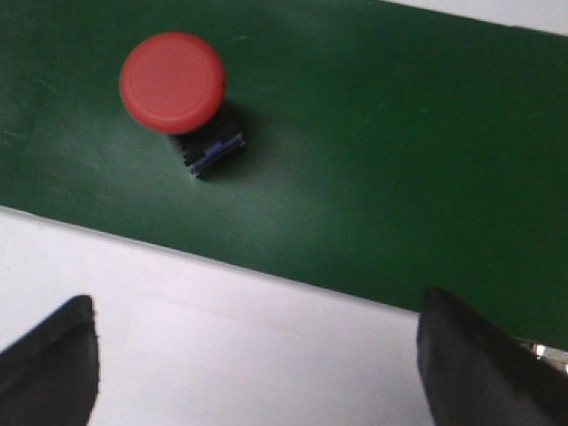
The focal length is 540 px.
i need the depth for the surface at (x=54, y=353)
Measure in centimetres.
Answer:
9.0 cm.
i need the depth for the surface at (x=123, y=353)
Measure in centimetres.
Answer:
31.5 cm.
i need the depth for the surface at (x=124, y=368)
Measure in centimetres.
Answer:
31.4 cm.
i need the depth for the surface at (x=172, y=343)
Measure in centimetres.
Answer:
31.5 cm.
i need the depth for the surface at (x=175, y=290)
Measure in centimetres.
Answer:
31.9 cm.
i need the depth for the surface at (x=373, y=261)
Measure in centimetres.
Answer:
25.3 cm.
